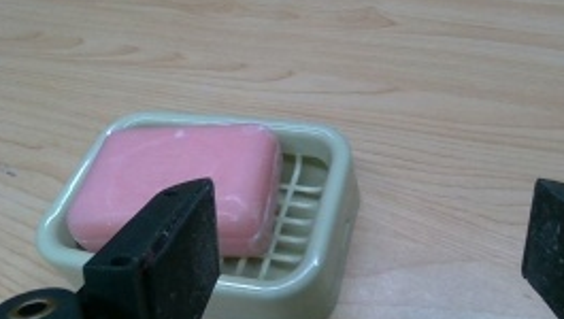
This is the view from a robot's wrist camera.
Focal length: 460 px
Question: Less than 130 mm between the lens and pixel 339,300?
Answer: No

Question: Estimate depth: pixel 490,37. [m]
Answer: 0.275 m

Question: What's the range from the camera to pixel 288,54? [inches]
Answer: 11.8 in

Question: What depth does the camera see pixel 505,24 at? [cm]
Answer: 28.0 cm

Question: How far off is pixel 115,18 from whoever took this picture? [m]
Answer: 0.365 m

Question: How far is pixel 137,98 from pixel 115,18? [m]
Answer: 0.102 m

